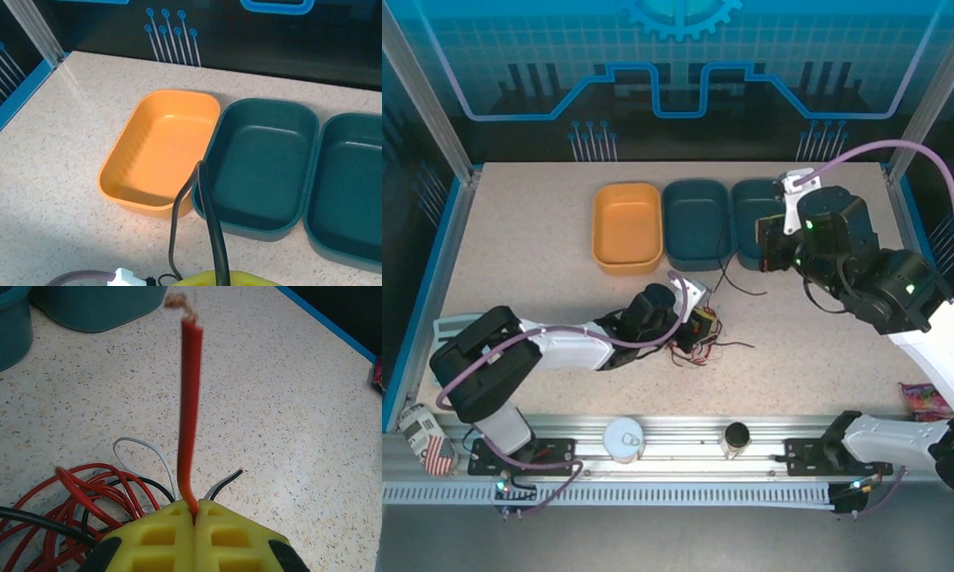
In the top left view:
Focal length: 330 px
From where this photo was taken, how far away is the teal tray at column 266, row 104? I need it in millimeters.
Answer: 574mm
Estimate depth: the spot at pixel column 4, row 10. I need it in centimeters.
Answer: 81.7cm
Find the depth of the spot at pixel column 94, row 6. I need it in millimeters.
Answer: 766mm
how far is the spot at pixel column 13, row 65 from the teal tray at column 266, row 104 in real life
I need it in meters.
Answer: 0.647m
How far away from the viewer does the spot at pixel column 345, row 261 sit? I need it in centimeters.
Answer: 40.0cm
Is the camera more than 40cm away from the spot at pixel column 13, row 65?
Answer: Yes
